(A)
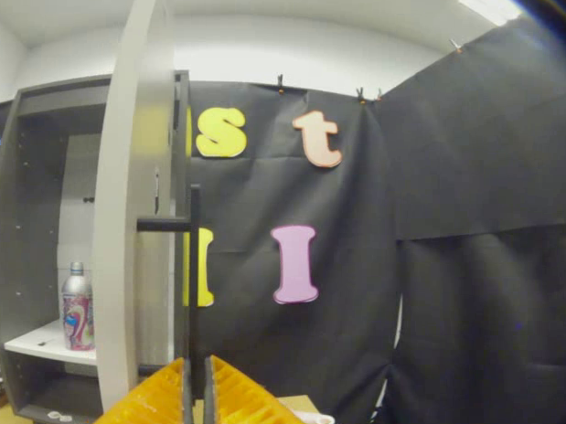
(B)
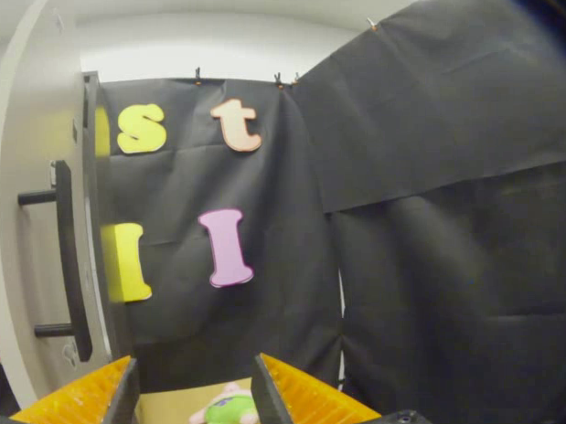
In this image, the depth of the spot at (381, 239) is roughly 0.96 metres.
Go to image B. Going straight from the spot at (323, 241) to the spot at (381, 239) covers 0.27 metres.
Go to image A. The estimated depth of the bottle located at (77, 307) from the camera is 0.40 metres.
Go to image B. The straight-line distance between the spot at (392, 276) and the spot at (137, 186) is 0.96 metres.
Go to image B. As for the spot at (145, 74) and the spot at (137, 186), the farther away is the spot at (145, 74).
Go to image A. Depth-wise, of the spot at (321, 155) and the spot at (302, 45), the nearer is the spot at (321, 155).
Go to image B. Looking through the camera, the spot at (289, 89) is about 1.27 metres away.
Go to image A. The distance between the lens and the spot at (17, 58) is 1.19 metres.
